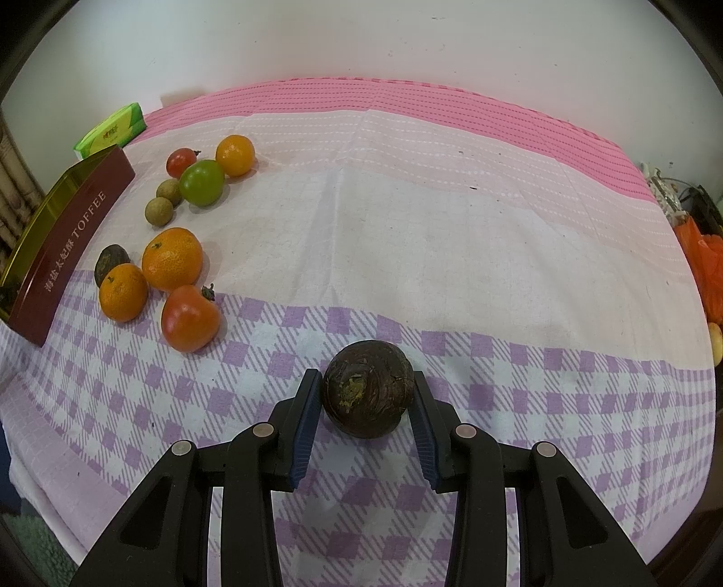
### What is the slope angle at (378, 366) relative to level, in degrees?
10 degrees

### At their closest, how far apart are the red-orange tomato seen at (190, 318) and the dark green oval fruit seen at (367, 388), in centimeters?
6.0 cm

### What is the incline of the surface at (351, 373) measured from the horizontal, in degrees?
21 degrees

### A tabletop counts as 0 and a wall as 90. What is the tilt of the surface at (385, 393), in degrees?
20 degrees

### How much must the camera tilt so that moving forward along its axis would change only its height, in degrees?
30 degrees

